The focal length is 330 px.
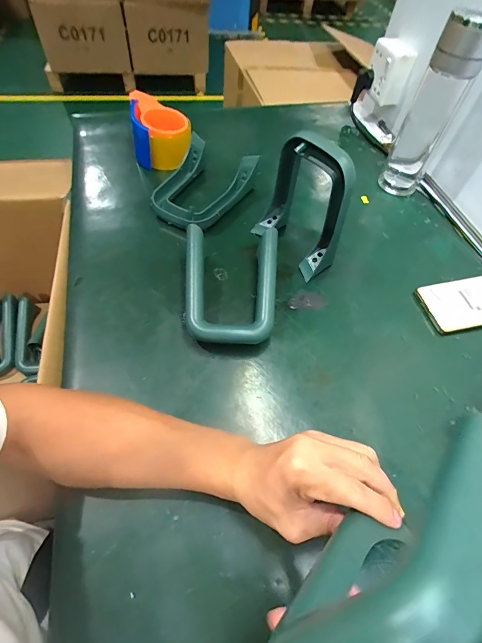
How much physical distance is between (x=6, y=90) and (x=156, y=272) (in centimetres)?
238.9

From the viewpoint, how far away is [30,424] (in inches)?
10.51

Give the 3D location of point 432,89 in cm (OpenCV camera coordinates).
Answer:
(27.9, -33.8, 48.2)

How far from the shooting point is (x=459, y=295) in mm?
457

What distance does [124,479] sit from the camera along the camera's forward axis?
0.286m

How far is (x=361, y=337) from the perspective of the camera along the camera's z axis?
0.425m

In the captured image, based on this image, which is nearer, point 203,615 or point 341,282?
point 203,615

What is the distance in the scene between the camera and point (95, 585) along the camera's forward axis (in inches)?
10.93

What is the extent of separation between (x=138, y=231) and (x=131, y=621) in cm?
46.6

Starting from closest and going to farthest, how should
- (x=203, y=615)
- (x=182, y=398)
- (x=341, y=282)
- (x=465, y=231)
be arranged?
(x=203, y=615) → (x=182, y=398) → (x=341, y=282) → (x=465, y=231)

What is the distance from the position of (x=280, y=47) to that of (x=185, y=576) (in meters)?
1.200

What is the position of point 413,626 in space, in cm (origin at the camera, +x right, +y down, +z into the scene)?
(5.5, 9.7, 10.5)

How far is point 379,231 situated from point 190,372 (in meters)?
0.389

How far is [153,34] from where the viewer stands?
1951mm

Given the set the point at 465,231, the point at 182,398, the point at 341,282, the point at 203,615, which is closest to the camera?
the point at 203,615

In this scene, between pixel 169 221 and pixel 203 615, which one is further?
pixel 169 221

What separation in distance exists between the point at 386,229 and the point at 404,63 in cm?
33.7

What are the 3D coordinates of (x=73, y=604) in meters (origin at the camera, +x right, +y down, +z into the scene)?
(-0.136, 0.231, 0.270)

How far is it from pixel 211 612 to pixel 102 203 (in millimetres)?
537

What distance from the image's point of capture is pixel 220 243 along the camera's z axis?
51.4 cm

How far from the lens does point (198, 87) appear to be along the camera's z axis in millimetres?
2226

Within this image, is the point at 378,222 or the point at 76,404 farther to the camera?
the point at 378,222

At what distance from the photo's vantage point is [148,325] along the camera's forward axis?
0.418 metres
